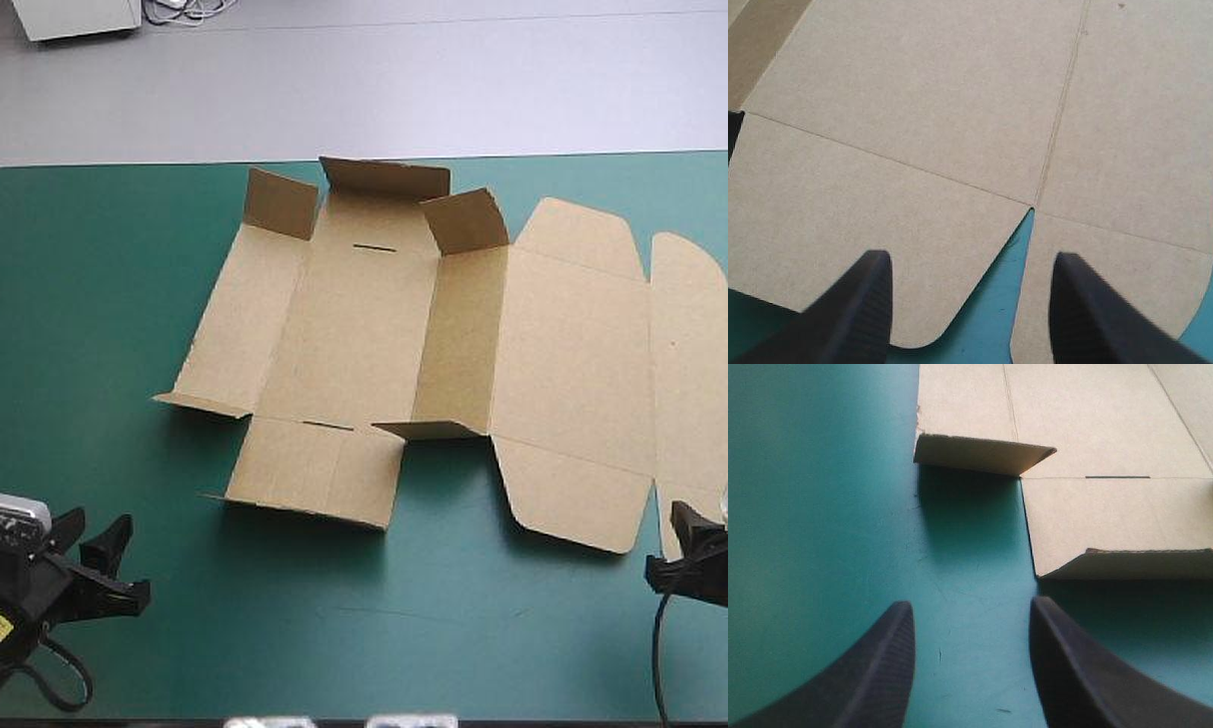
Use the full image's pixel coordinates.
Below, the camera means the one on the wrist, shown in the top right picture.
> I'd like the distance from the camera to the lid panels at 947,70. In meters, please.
0.341m.
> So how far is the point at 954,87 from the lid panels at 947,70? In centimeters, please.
Around 1.6cm.
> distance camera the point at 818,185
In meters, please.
0.282m, roughly.
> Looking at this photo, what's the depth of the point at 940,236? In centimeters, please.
The depth is 27.5cm.
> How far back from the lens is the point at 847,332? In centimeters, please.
8.5cm.
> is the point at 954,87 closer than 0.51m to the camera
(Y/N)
Y
